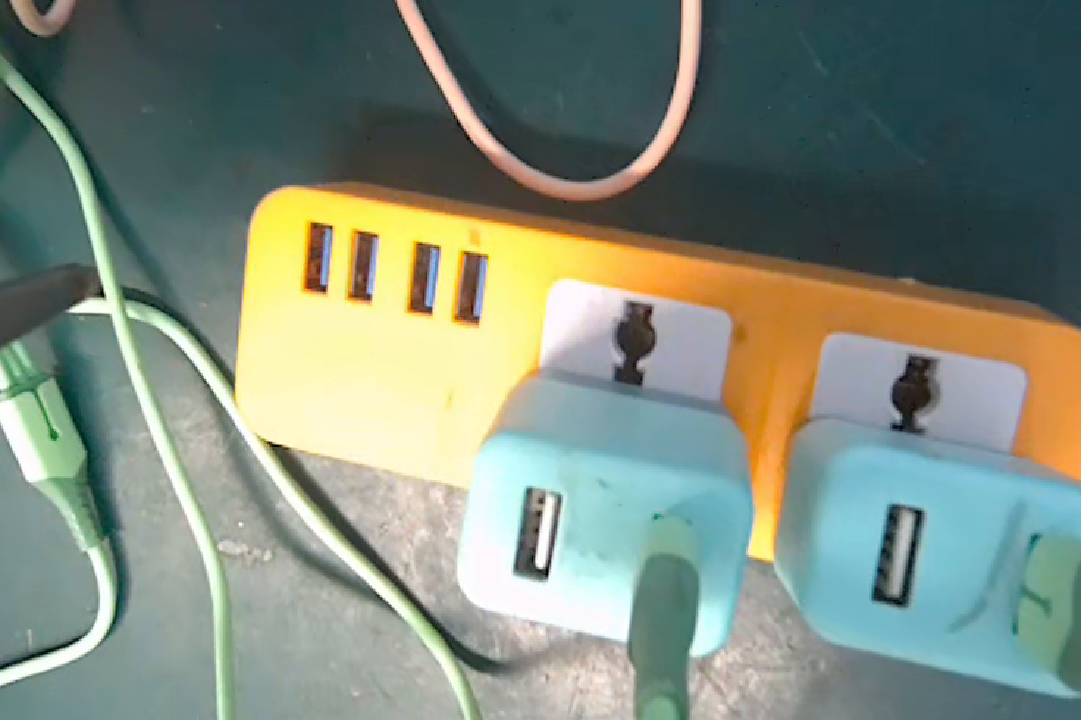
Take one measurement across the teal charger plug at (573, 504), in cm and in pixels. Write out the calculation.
Physical span ~ 4.0 cm
Edges: (471, 484), (747, 538)
Span in pixels = sqrt((747 - 471)**2 + (538 - 484)**2) = 281 px
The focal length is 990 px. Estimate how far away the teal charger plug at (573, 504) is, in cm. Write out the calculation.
Distance from the camera = focal length * physical span / span in pixels = 990 * 4.0 / 281 = 14.1 cm
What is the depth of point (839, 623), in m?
0.144
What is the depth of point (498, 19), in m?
0.210
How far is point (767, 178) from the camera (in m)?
0.202
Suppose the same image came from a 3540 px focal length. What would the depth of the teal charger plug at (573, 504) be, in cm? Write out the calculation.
Distance from the camera = focal length * physical span / span in pixels = 3540 * 4.0 / 281 = 50.4 cm
